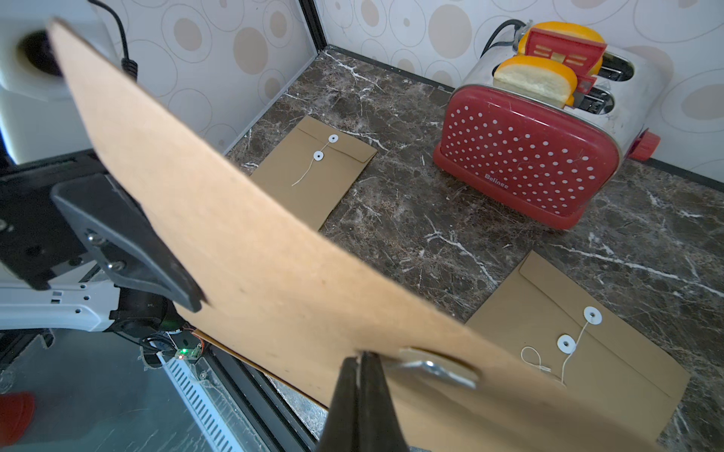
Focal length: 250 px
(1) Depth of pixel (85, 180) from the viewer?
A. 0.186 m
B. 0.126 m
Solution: B.
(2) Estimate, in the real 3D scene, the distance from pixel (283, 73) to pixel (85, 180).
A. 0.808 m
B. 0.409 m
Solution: A.
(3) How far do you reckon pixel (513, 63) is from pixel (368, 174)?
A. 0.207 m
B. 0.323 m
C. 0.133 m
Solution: B.
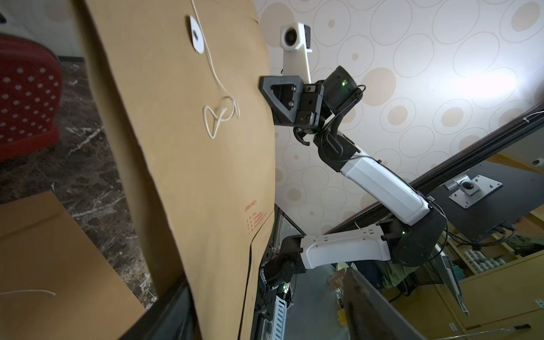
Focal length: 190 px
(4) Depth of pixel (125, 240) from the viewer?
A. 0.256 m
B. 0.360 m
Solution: B.
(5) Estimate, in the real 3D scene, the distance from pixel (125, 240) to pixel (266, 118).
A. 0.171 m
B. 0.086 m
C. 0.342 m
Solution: C.
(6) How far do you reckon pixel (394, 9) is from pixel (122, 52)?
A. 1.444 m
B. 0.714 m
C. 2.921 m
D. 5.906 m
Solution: B.
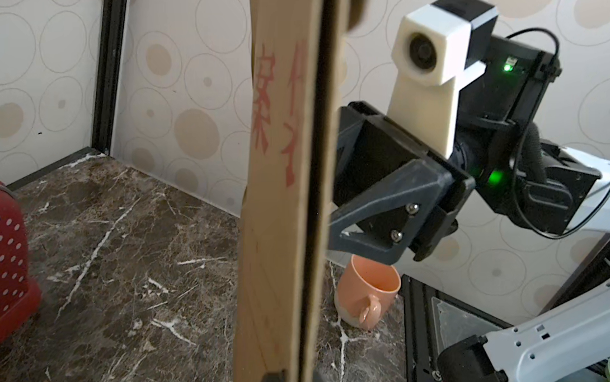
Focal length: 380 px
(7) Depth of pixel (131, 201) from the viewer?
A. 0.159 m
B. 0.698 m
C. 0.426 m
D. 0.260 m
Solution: B.
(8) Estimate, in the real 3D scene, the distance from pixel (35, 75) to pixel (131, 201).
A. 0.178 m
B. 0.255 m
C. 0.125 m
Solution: B.
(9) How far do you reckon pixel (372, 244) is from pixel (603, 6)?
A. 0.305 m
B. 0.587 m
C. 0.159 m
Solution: B.
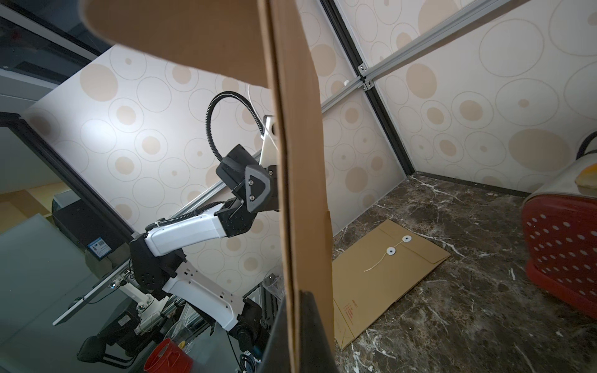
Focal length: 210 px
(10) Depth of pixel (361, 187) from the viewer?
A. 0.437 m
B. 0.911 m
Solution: B.
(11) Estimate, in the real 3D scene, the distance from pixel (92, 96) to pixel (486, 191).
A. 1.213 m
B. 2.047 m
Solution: A.
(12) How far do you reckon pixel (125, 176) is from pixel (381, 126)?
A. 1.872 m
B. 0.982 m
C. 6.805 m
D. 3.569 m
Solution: B.
